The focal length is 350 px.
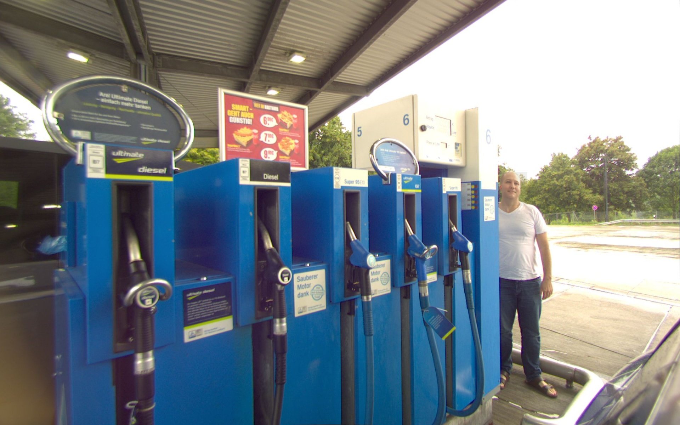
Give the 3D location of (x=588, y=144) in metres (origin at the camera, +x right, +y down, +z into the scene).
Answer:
(38.23, -9.27, 53.20)

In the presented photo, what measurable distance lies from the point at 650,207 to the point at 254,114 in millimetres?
63517

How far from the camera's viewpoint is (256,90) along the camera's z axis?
58.9 inches

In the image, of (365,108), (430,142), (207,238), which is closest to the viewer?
(430,142)

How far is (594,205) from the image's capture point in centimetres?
4818

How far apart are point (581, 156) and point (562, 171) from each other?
14.9 feet

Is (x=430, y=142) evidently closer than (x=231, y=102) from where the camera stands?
No

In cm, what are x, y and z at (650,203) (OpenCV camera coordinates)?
(4315, -67, 4815)

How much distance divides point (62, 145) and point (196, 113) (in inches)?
57.1

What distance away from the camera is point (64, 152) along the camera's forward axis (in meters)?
1.98

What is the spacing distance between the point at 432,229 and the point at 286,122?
26.6m

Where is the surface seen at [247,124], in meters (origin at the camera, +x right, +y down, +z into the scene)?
(-0.34, -0.31, 1.33)

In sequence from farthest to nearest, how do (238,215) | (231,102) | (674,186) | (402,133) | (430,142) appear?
(674,186)
(402,133)
(430,142)
(238,215)
(231,102)

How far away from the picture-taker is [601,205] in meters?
46.3

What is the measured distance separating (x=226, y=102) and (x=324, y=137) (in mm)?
442

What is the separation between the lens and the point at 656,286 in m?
6.90

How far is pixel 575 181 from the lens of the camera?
157 ft

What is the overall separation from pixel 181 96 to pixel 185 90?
36 mm

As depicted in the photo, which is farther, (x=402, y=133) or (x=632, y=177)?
(x=632, y=177)

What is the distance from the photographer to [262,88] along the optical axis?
1.31 metres

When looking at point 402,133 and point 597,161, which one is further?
point 597,161

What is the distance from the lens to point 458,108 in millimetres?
2054

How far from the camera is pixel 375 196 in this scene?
1728 millimetres
